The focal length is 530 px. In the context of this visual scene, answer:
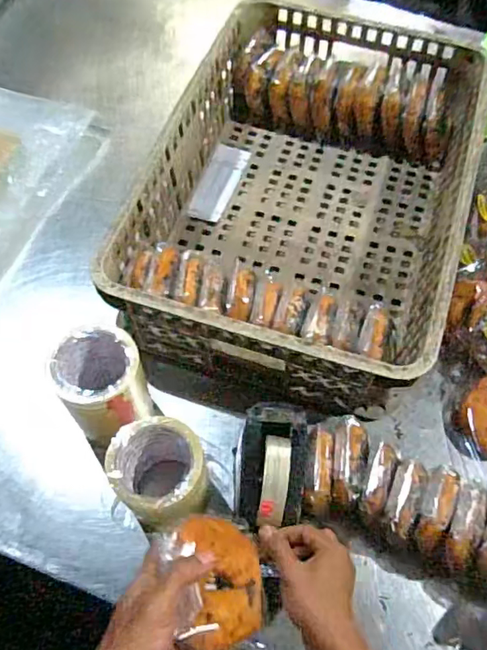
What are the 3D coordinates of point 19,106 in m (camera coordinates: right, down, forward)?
(-0.369, -0.354, 0.930)

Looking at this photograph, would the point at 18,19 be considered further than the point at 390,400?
Yes

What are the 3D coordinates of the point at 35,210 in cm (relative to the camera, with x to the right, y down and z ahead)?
(-32.1, -17.3, 85.3)

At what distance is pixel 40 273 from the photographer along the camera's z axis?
819 mm

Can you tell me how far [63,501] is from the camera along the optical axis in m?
0.640

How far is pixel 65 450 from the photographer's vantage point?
0.682 metres

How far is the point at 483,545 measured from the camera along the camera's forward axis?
52.2 centimetres

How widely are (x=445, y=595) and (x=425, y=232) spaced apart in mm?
532

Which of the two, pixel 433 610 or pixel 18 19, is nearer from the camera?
pixel 433 610

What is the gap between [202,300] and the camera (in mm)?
674

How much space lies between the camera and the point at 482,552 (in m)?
0.521

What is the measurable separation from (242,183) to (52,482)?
0.549m

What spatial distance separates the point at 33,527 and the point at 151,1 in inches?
41.26

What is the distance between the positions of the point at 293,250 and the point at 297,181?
140 mm

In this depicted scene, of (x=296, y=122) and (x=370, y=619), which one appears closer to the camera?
(x=370, y=619)

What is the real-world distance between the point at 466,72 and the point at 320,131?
0.787 feet

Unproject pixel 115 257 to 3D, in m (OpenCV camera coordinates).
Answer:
(-0.162, -0.082, 0.687)

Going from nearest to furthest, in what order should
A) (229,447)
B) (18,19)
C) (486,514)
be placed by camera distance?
(486,514) → (229,447) → (18,19)

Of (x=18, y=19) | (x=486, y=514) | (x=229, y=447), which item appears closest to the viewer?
(x=486, y=514)

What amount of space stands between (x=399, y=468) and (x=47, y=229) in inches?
24.86

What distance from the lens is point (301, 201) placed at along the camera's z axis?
88.0 centimetres

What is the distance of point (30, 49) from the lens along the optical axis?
109.3 cm

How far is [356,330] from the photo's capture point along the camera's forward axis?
2.157ft
